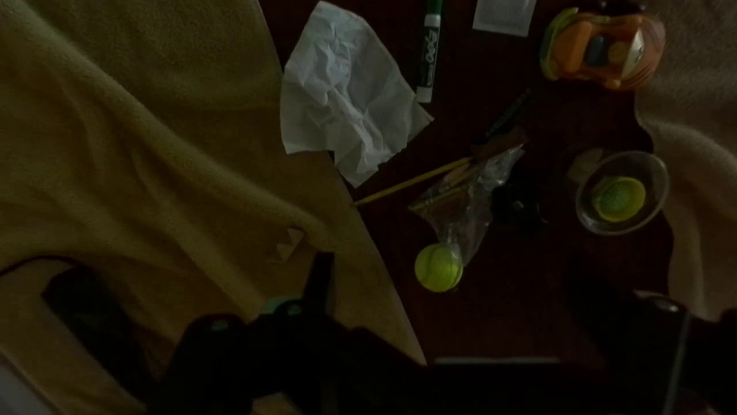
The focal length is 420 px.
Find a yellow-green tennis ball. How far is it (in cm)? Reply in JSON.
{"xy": [437, 268], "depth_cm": 53.7}
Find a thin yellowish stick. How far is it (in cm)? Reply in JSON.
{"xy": [411, 181], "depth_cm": 54.4}
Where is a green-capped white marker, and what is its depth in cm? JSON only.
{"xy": [429, 58], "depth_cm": 47.1}
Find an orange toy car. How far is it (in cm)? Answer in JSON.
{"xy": [605, 49], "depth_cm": 43.1}
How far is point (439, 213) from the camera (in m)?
0.548
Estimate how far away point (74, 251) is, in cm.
57.7
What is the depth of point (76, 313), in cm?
57.4
